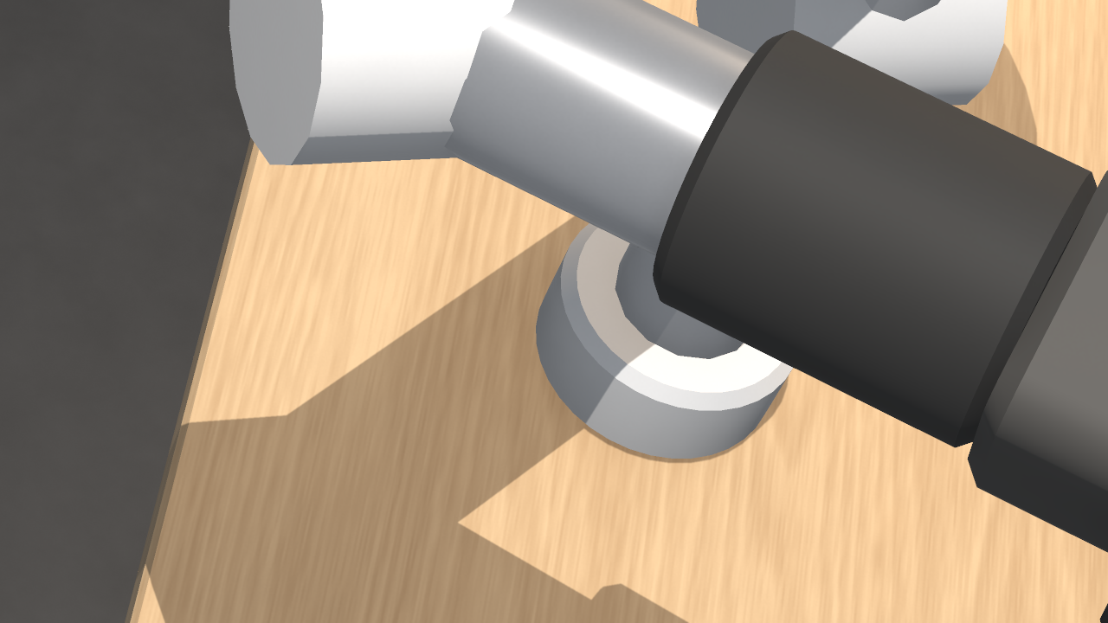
In this picture, how far from the camera is pixel (679,273)? Measure in mm. -> 668 millimetres.
Of pixel (409,225) and pixel (601,176), which is a longer way from the camera? -> Pixel (409,225).
Which one is closer up, pixel (658,306) or pixel (1102,171)? -> Pixel (658,306).
Give me the depth of pixel (313,227). Measure in mm. -> 1052 millimetres.
Compute the depth of pixel (933,519) in camera coordinates. Measure in mm. -> 1056 millimetres.
Pixel (679,273) from pixel (658,306), distance? Measure in mm. -> 340 millimetres.
